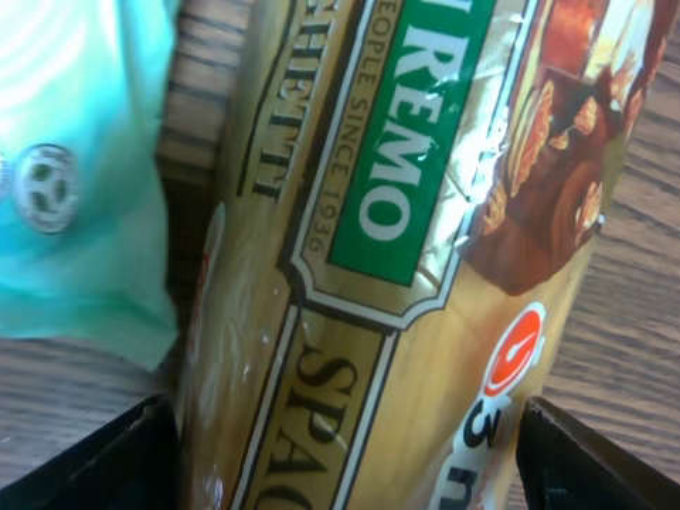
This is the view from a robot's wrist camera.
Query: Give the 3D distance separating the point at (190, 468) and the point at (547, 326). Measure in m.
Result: ~0.070 m
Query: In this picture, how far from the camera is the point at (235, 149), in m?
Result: ~0.080 m
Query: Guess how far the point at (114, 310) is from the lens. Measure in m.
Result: ~0.080 m
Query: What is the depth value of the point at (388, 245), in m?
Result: ~0.069 m
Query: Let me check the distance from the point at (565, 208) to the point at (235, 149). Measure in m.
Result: ~0.058 m
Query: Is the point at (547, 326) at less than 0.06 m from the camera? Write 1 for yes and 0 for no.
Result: 0
